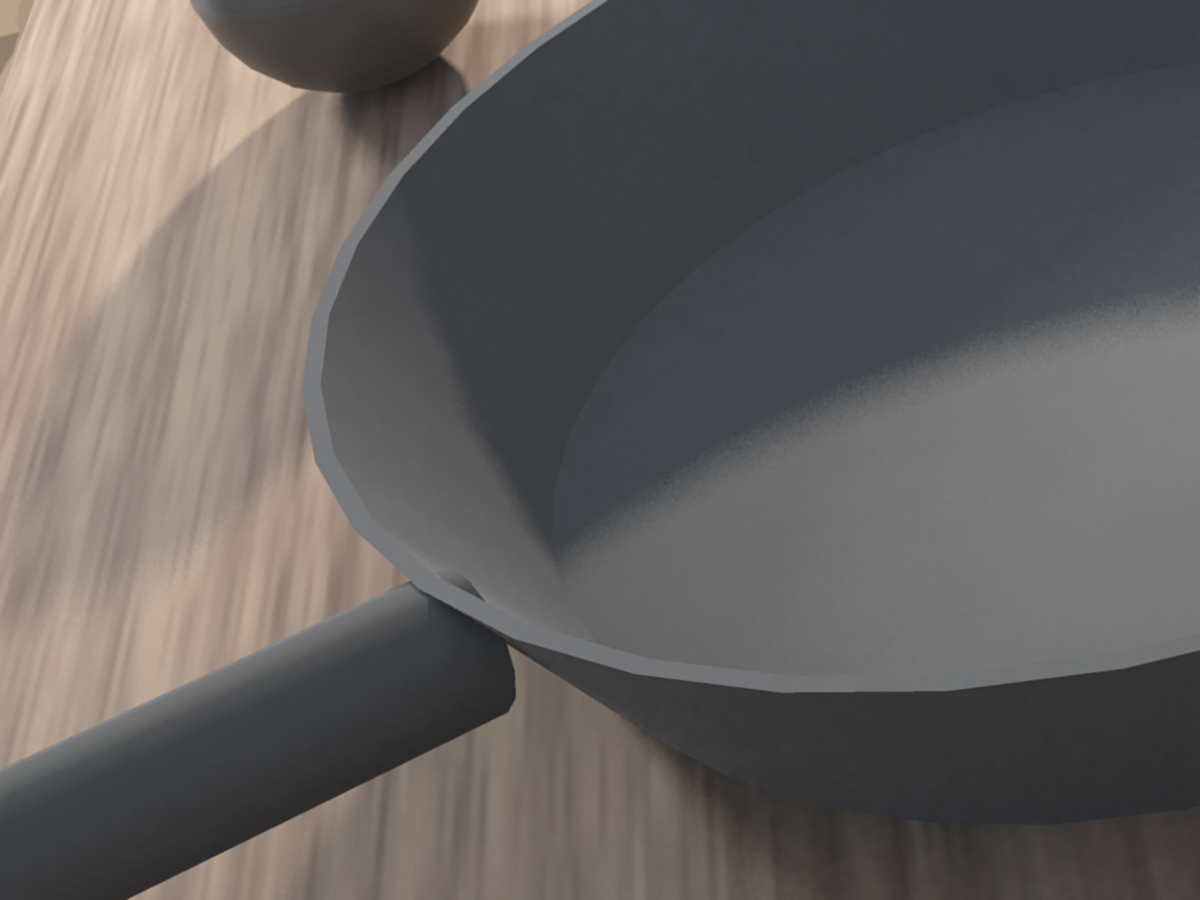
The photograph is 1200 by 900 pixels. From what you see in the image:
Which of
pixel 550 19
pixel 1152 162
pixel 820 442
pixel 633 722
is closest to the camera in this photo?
pixel 633 722

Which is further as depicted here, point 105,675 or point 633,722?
point 105,675

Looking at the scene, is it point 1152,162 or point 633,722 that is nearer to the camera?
point 633,722

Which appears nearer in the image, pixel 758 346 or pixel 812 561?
pixel 812 561

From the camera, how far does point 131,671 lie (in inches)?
19.26

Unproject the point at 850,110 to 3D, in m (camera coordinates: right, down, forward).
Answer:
(0.045, -0.061, 0.543)

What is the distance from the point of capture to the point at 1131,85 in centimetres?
53.6

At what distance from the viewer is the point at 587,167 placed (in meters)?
0.524

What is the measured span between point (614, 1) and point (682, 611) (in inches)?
5.22

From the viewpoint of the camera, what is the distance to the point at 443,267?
498 mm

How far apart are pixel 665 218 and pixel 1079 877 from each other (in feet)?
0.589

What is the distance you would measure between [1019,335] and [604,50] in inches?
3.82

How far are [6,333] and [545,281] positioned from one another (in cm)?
13.9

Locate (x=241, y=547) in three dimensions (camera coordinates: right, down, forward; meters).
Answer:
(-0.061, 0.016, 0.509)

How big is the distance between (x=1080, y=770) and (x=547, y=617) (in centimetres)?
9.6

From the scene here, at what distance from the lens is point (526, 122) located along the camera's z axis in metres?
0.520

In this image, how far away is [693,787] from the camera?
42.4 cm

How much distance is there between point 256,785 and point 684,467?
12.0 cm

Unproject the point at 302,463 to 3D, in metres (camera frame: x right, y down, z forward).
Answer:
(-0.052, 0.002, 0.525)

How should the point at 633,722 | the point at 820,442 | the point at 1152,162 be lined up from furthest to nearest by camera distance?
the point at 1152,162 > the point at 820,442 > the point at 633,722

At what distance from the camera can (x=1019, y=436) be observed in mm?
461

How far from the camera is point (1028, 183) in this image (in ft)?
1.705

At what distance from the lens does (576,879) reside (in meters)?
0.415
